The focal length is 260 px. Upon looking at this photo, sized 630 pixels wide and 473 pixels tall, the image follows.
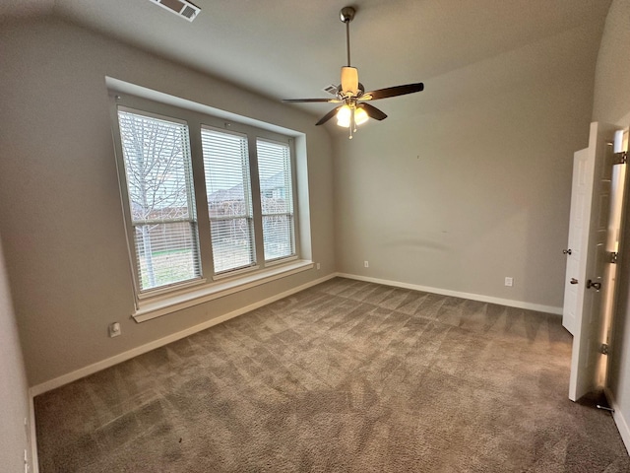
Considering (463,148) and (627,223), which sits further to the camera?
(463,148)

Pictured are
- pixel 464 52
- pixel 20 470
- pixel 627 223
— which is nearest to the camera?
pixel 20 470

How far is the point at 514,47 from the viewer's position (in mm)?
2795

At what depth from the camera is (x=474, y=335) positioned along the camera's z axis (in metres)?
2.89

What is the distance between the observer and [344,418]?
1.82 metres

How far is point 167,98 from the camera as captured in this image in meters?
2.94

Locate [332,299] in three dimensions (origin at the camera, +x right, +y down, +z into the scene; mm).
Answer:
(271, 983, 4160)

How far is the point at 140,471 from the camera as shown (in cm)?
150

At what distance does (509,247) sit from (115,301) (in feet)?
15.5

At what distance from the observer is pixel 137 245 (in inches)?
116

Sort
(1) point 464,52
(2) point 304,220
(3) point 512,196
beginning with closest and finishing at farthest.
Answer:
1. (1) point 464,52
2. (3) point 512,196
3. (2) point 304,220

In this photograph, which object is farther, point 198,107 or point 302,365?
point 198,107

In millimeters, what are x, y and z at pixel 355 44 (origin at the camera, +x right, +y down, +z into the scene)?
(410, -1922, 2654)

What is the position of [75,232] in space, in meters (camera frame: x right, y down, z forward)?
(-2.10, -0.04, 2.32)

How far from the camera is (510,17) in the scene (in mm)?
2342

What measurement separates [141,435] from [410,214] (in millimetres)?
4151

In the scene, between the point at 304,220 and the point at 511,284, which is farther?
the point at 304,220

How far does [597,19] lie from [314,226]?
3.99 metres

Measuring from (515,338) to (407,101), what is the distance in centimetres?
331

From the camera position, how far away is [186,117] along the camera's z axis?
3.27m

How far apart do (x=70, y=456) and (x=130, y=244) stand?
6.05 feet

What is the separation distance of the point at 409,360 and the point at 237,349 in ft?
5.68

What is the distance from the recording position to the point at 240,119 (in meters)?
3.71
